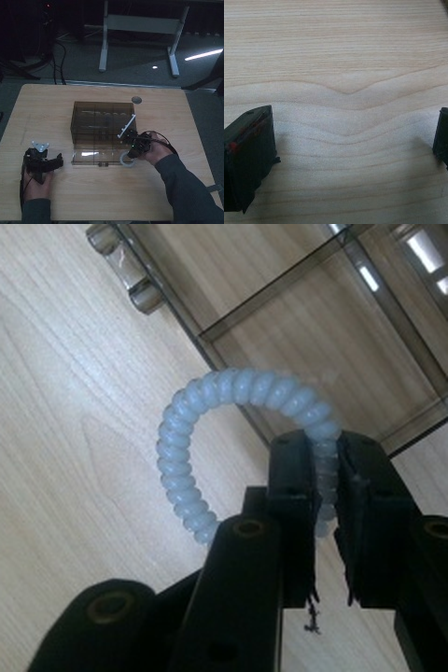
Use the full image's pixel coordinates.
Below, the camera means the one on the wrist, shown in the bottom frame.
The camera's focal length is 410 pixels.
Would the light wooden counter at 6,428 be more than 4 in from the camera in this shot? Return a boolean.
True
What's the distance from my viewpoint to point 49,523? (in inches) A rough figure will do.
About 7 in.
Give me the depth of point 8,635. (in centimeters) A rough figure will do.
It's about 19 cm away.
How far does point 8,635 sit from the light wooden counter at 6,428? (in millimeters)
Straight line: 90 mm.
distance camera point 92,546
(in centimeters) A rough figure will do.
About 18 cm from the camera.
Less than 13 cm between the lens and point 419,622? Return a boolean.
True
